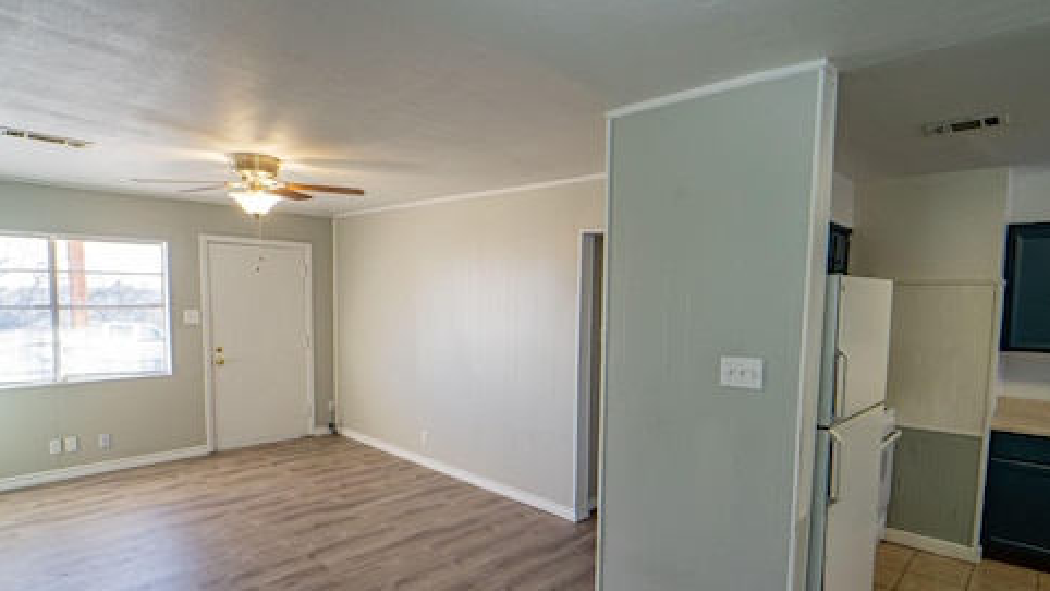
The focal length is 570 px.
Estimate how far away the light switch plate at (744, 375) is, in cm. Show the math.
Endpoints: (719, 373), (763, 373)
Real size ≈ 17.7 cm
Size in the image = 763 − 719 = 44 px
Depth = focal length × real size / size in the image = 570 × 17.7 / 44 = 229.3 cm
